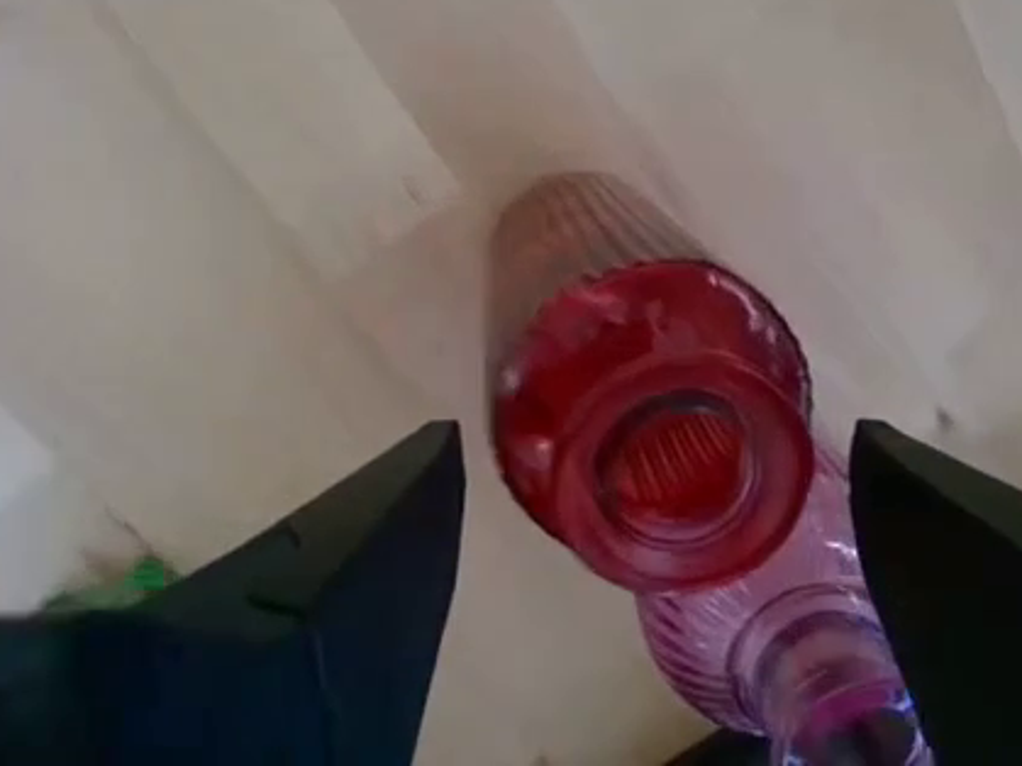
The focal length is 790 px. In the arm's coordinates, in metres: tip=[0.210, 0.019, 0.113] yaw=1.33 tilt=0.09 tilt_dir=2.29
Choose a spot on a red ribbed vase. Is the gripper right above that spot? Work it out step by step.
Red ribbed vase: at (650, 418)
Spot straight below the gripper: (669, 460)
Error right in the picture ≈ -0.003 m
Error up in the picture ≈ 0.005 m
Picture right, in the arm's axes = (cos(yaw), sin(yaw)) = (cos(1.33), sin(1.33)) = (0.238, 0.971)
Picture up, in the arm's axes = (-sin(yaw), cos(yaw)) = (-0.971, 0.238)
Move = error right × picture right + error up × picture up = -0.003 × (0.238, 0.971) + 0.005 × (-0.971, 0.238) = (-0.006, -0.002) m
Goal = tip + move = (0.210, 0.019) + (-0.006, -0.002) = (0.204, 0.017) m
Distance to move = √((-0.006)² + (-0.002)²) = 0.006 m
Lined up (within 0.02 m)? 0.006 < 0.02, so yes
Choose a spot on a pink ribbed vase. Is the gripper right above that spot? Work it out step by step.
Pink ribbed vase: at (781, 637)
Spot straight below the gripper: (669, 460)
Error right in the picture ≈ 0.025 m
Error up in the picture ≈ -0.046 m
Picture right, in the arm's axes = (cos(yaw), sin(yaw)) = (cos(1.33), sin(1.33)) = (0.238, 0.971)
Picture up, in the arm's axes = (-sin(yaw), cos(yaw)) = (-0.971, 0.238)
Move = error right × picture right + error up × picture up = 0.025 × (0.238, 0.971) + (-0.046) × (-0.971, 0.238) = (0.051, 0.013) m
Goal = tip + move = (0.210, 0.019) + (0.051, 0.013) = (0.261, 0.032) m
Distance to move = √(0.051² + 0.013²) = 0.053 m
Lined up (within 0.02 m)? 0.053 ≥ 0.02, so no
